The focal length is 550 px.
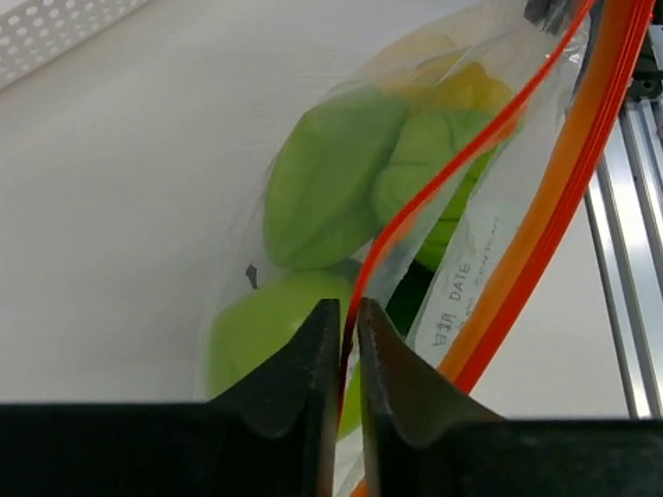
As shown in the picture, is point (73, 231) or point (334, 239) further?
point (73, 231)

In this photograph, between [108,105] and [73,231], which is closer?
[73,231]

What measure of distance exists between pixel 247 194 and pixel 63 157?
0.418 ft

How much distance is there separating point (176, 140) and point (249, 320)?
0.206 metres

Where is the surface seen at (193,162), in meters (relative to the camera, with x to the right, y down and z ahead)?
(-0.096, -0.060, 0.382)

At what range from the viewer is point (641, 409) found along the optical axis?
367 millimetres

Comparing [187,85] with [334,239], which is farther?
[187,85]

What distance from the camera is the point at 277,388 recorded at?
87 mm

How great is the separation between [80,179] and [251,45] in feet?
0.523

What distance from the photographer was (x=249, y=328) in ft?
0.736

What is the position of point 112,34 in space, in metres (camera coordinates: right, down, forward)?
(-0.162, -0.159, 0.403)

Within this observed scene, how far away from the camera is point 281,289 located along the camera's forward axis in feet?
0.745

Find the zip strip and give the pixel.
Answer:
[373,256]

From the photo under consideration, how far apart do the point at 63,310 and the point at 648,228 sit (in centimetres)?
41.8

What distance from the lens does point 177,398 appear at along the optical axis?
0.338 m

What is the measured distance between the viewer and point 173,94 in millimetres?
395

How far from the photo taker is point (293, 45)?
417 millimetres

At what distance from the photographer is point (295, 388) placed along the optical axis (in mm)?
87
